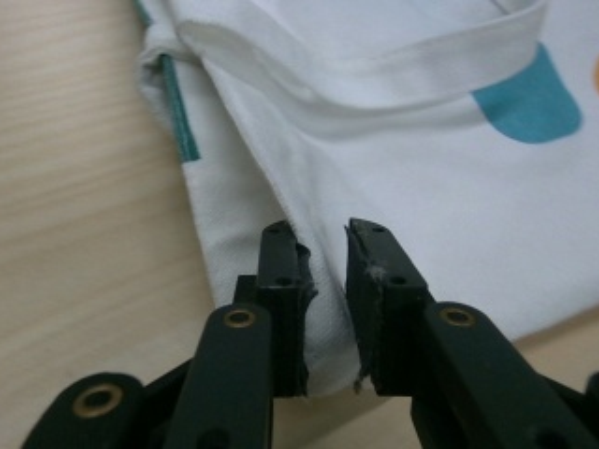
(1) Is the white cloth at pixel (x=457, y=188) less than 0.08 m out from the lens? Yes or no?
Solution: No
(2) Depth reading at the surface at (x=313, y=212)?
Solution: Close to 0.125 m.
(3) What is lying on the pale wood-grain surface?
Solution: A white cloth with teal markings is lying on the pale wood-grain surface.
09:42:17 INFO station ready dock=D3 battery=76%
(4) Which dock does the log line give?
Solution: The log line gives dock D3.
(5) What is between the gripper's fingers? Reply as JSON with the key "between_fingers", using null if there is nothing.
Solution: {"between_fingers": "white cloth"}
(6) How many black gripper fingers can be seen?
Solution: There are two black gripper fingers.
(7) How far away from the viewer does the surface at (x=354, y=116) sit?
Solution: 0.178 m from the camera.
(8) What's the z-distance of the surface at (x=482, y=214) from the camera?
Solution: 0.169 m from the camera.
